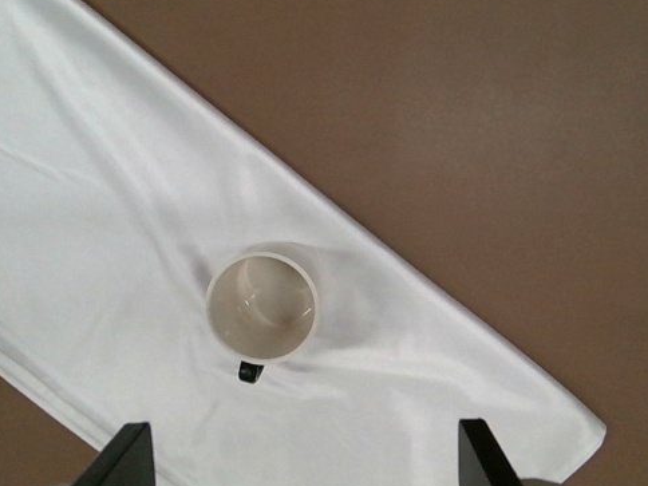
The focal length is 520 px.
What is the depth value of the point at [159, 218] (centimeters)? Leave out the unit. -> 48.3
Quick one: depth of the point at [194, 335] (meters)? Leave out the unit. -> 0.499
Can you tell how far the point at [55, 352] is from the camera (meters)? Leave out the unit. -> 0.516
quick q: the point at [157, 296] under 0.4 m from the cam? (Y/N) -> N
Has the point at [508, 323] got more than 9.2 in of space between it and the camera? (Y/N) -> Y
